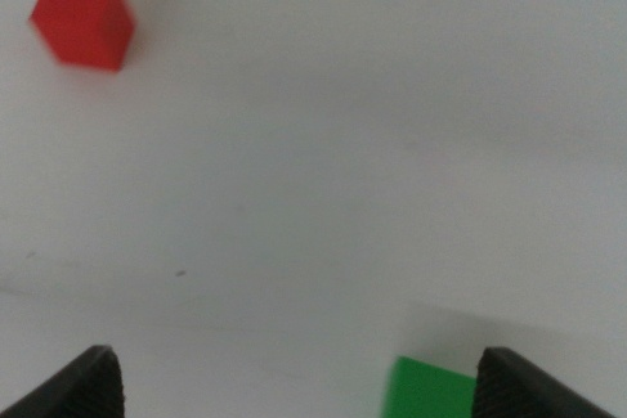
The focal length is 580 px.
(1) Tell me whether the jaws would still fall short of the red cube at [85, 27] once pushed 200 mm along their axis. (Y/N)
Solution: Y
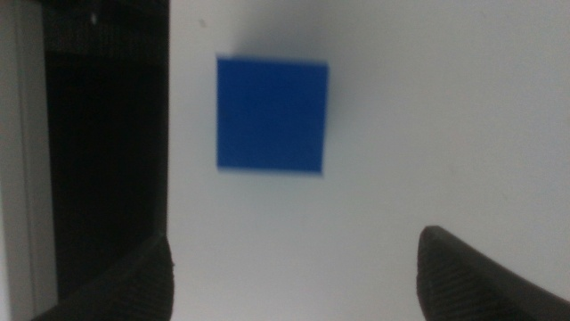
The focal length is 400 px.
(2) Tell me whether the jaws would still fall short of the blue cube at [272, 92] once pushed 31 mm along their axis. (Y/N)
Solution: Y
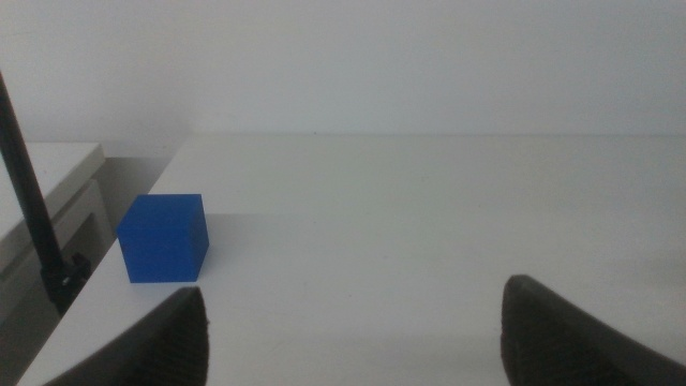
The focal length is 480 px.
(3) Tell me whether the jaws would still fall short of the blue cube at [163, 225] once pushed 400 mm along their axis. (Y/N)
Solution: N
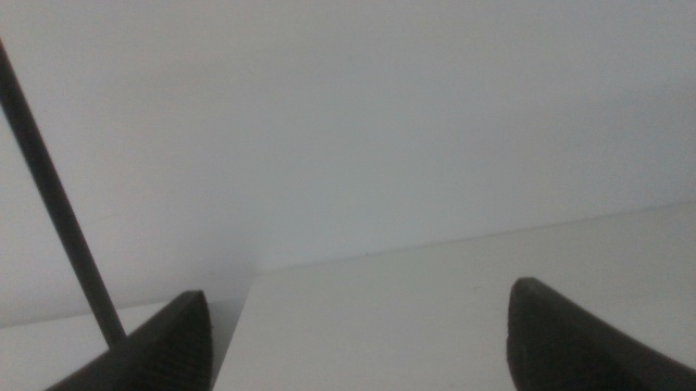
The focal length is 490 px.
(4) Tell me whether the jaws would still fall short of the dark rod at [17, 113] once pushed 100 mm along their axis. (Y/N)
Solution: Y
